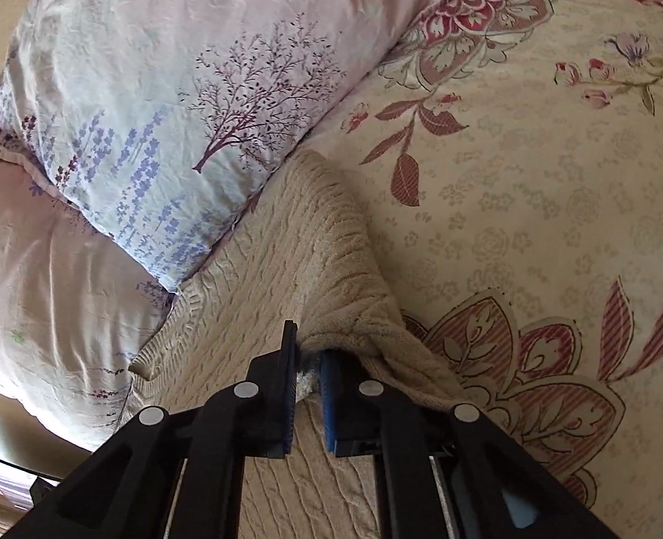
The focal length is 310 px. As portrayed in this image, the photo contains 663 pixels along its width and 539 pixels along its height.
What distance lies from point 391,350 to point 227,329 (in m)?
0.148

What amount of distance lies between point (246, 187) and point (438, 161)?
0.159 metres

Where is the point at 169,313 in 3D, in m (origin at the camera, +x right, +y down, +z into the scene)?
(-0.190, 0.055, 0.328)

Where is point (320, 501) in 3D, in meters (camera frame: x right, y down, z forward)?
(-0.003, 0.110, 0.115)

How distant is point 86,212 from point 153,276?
4.03 inches

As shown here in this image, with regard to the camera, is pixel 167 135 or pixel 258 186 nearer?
pixel 167 135

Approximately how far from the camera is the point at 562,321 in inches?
3.25

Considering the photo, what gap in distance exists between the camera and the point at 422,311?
0.125m

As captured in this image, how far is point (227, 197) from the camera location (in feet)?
0.780

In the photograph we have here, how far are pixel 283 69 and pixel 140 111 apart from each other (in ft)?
0.379

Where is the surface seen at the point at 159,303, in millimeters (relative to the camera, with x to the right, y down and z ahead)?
(-200, 42, 319)

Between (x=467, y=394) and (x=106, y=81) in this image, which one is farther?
(x=106, y=81)

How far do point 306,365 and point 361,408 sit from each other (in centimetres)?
3.4

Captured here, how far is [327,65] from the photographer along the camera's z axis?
18.1 centimetres

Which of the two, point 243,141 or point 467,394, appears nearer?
point 467,394

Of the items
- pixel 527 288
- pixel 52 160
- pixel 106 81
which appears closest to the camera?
pixel 527 288

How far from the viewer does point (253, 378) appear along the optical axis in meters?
0.090

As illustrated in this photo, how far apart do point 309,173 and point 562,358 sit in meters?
0.171

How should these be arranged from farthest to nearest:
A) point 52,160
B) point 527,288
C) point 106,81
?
point 52,160
point 106,81
point 527,288

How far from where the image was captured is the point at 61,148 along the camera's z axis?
0.194 meters

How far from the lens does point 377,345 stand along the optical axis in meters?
0.100

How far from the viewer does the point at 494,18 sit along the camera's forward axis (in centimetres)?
13.2

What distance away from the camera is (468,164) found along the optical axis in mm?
127
